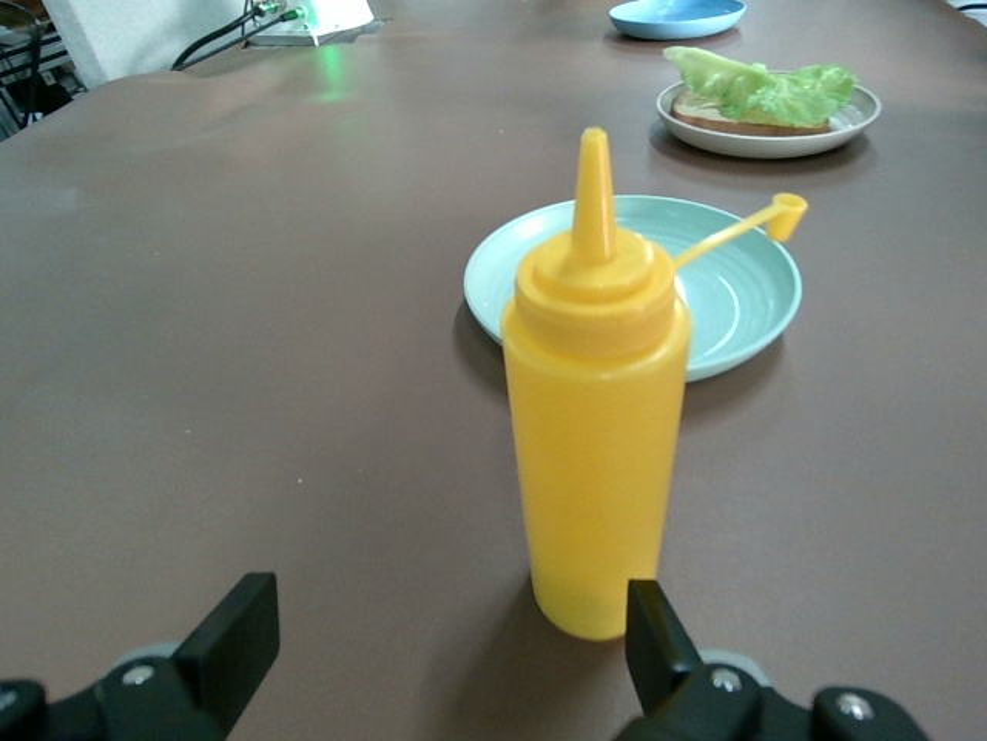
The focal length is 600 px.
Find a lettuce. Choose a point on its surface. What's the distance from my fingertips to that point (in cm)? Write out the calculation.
Where the fingertips would meet: at (458, 590), depth ≈ 16.4 cm
Lettuce: at (748, 93), depth ≈ 54.9 cm
Forward = object depth - fingertip depth = 54.9 - 16.4 = 38.5 cm
Right of the fingertips ≈ 24.4 cm
Down from the fingertips ≈ -31.9 cm
Distance = √(forward² + right² + down²) = √(38.5² + 24.4² + (-31.9)²) = 55.6 cm
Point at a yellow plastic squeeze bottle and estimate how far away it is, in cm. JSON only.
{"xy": [597, 328], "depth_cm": 12.7}
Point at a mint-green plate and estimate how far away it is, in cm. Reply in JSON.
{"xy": [742, 289], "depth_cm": 36.2}
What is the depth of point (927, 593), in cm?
22.3
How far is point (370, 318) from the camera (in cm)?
39.1
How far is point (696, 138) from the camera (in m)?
0.53
